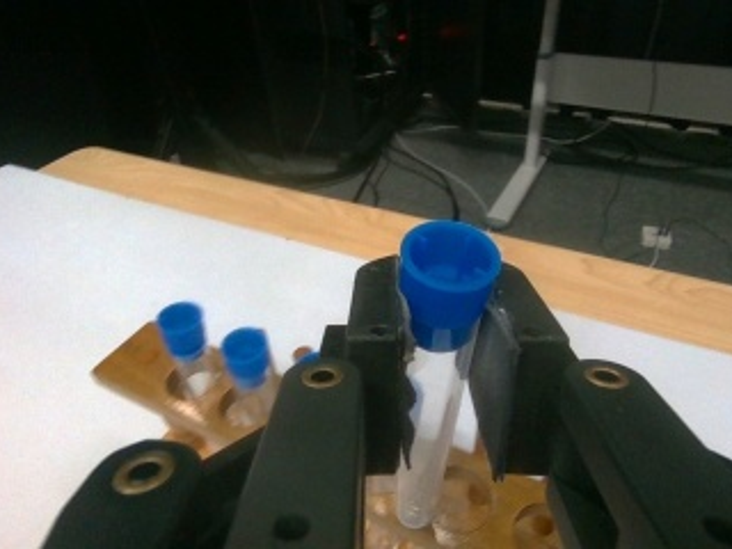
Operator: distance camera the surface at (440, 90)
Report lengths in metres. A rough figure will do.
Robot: around 1.9 meters
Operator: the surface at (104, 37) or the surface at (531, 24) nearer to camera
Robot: the surface at (104, 37)
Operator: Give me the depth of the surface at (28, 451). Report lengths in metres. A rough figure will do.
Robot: around 0.3 meters
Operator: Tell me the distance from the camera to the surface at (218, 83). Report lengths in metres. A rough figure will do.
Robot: around 1.6 meters
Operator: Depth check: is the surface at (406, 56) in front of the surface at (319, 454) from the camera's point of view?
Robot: no
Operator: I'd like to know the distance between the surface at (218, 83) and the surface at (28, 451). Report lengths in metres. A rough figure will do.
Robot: around 1.5 meters
